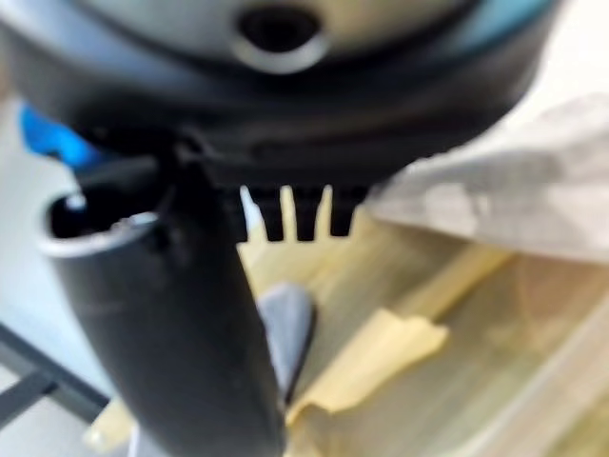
### Say which is nearer to the lens: point (291,129) or point (326,294).
point (291,129)

### Say which is nearer to the lens: point (430,330) or point (66,49).
point (66,49)

### Say which is nearer to the lens: point (351,421) or point (581,161).
point (581,161)

### I want to know how far point (180,42) is from the camera. Report lengths in mm.
41 millimeters

### Give an estimate of the distance between point (351,421) and point (326,294). Report lengths in mm.
60 millimeters

